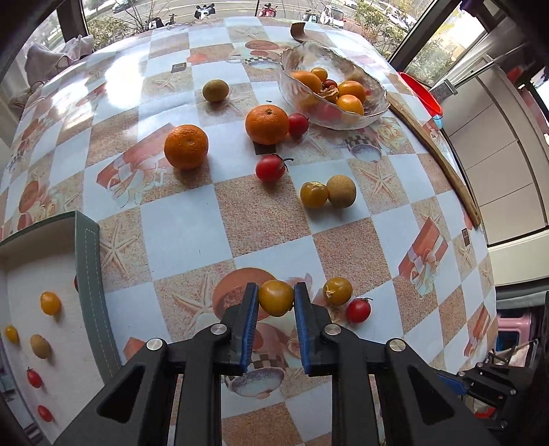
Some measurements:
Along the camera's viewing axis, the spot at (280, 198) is 17 cm out.
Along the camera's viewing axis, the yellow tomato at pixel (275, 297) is 11 cm out.
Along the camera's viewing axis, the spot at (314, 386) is 14 cm out.
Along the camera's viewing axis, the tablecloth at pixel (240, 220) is 16 cm out.
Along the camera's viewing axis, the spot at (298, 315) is 9 cm out.
